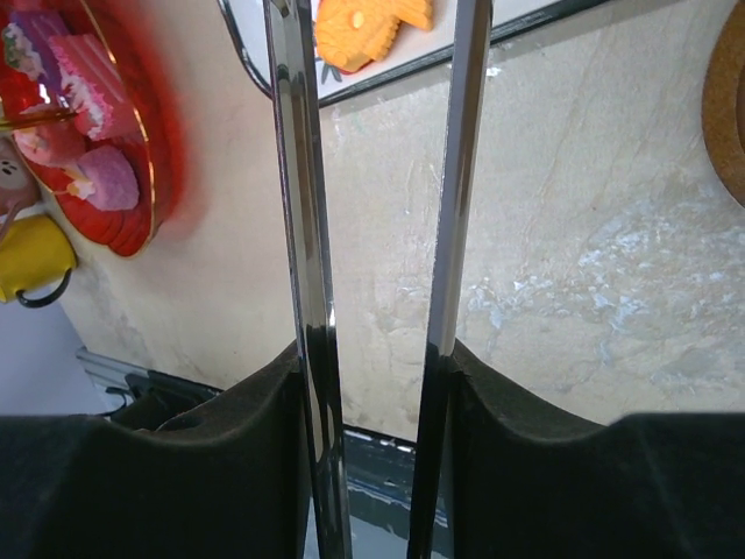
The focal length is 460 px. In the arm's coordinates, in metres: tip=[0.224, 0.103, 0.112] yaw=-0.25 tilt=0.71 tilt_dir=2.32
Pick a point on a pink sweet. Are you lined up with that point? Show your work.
Pink sweet: pixel (91, 82)
Spot straight below the gripper: (502, 229)
Gap right in the picture ~ -0.287 m
Gap up in the picture ~ 0.053 m
Picture right, in the arm's axes = (cos(yaw), sin(yaw)) = (cos(-0.25), sin(-0.25)) = (0.969, -0.247)
Picture up, in the arm's axes = (-sin(yaw), cos(yaw)) = (0.247, 0.969)
Move = gap right * picture right + gap up * picture up = -0.287 * (0.969, -0.247) + 0.053 * (0.247, 0.969) = (-0.265, 0.122) m
New position = tip + move = (0.224, 0.103) + (-0.265, 0.122) = (-0.041, 0.225) m
Distance to move = sqrt((-0.265)**2 + 0.122**2) = 0.292 m
Lined up (within 0.02 m)? 0.292 >= 0.02, so no
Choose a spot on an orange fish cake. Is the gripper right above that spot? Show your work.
Orange fish cake: pixel (355, 29)
Spot straight below the gripper: (502, 229)
Gap right in the picture ~ -0.066 m
Gap up in the picture ~ 0.085 m
Picture right, in the arm's axes = (cos(yaw), sin(yaw)) = (cos(-0.25), sin(-0.25)) = (0.969, -0.247)
Picture up, in the arm's axes = (-sin(yaw), cos(yaw)) = (0.247, 0.969)
Move = gap right * picture right + gap up * picture up = -0.066 * (0.969, -0.247) + 0.085 * (0.247, 0.969) = (-0.043, 0.099) m
New position = tip + move = (0.224, 0.103) + (-0.043, 0.099) = (0.181, 0.202) m
Distance to move = sqrt((-0.043)**2 + 0.099**2) = 0.108 m
Lined up (within 0.02 m)? 0.108 >= 0.02, so no
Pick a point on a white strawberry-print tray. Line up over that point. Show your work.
White strawberry-print tray: pixel (417, 49)
Spot straight below the gripper: (502, 229)
Gap right in the picture ~ -0.042 m
Gap up in the picture ~ 0.078 m
Picture right, in the arm's axes = (cos(yaw), sin(yaw)) = (cos(-0.25), sin(-0.25)) = (0.969, -0.247)
Picture up, in the arm's axes = (-sin(yaw), cos(yaw)) = (0.247, 0.969)
Move = gap right * picture right + gap up * picture up = -0.042 * (0.969, -0.247) + 0.078 * (0.247, 0.969) = (-0.021, 0.086) m
New position = tip + move = (0.224, 0.103) + (-0.021, 0.086) = (0.203, 0.189) m
Distance to move = sqrt((-0.021)**2 + 0.086**2) = 0.089 m
Already lined up (within 0.02 m)? 0.089 >= 0.02, so no
